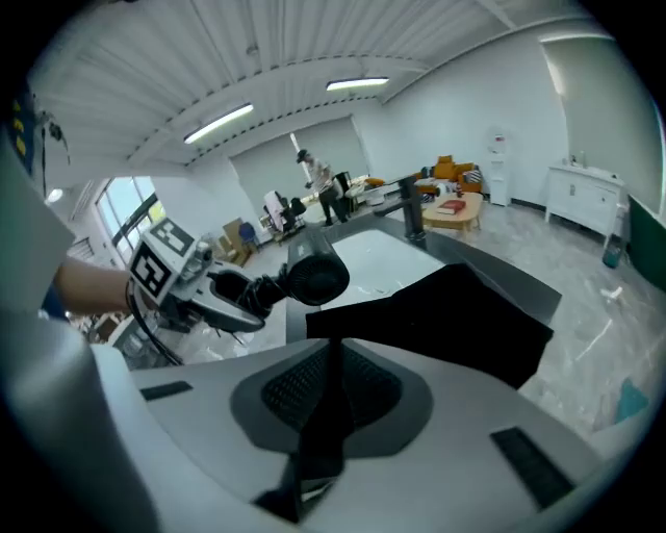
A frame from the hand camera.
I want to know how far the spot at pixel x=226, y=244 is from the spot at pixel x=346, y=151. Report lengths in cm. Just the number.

427.2

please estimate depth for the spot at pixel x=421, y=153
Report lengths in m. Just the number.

3.216

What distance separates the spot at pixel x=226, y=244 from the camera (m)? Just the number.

3.949

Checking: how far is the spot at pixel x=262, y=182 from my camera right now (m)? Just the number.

3.699

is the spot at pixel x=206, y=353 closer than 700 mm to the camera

No

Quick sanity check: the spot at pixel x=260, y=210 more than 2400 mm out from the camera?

Yes

